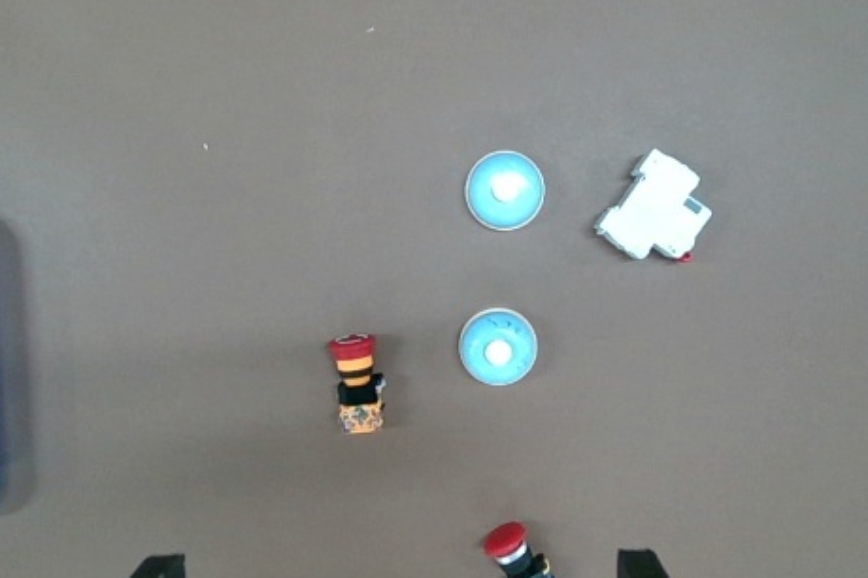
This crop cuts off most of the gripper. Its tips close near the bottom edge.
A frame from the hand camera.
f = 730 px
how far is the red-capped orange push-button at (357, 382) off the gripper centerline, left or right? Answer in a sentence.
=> The lateral move that lines the hand up with the red-capped orange push-button at (357, 382) is 6.0 centimeters to the left.
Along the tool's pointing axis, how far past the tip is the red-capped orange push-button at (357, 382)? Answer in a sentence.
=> Projected onto the approach axis, the distance from the fingertips to the red-capped orange push-button at (357, 382) comes to 42.7 centimeters.
